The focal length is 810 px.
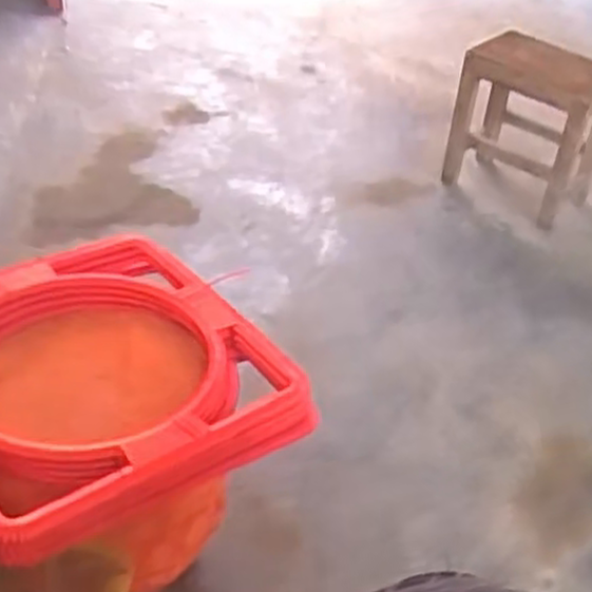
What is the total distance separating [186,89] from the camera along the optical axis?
6.982ft

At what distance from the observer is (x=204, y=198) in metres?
1.66

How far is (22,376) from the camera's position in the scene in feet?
2.78

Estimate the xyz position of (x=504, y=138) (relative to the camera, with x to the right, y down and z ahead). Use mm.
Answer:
(453, -338, 1749)

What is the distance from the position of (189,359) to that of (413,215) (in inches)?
31.70

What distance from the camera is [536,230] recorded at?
164.6cm

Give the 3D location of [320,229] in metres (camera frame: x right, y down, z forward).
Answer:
(0.049, -0.122, 1.543)

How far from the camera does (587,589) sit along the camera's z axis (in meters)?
0.96

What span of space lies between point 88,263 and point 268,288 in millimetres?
506

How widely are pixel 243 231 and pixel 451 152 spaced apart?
450mm

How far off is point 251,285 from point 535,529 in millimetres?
656

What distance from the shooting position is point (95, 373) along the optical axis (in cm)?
84.9

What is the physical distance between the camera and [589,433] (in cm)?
117.5

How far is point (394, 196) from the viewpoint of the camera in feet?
5.39

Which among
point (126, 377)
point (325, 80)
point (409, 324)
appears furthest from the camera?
point (325, 80)

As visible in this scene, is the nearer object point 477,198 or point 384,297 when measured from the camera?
point 384,297

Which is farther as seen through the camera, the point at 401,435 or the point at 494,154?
the point at 494,154

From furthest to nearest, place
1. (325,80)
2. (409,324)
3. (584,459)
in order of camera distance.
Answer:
(325,80)
(409,324)
(584,459)

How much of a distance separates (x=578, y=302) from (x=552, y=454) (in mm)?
377

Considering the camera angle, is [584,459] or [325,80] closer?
[584,459]

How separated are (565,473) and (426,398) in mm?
238

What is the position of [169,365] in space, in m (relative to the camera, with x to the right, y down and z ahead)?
(-0.132, 0.075, 0.870)

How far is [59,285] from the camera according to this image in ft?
2.99
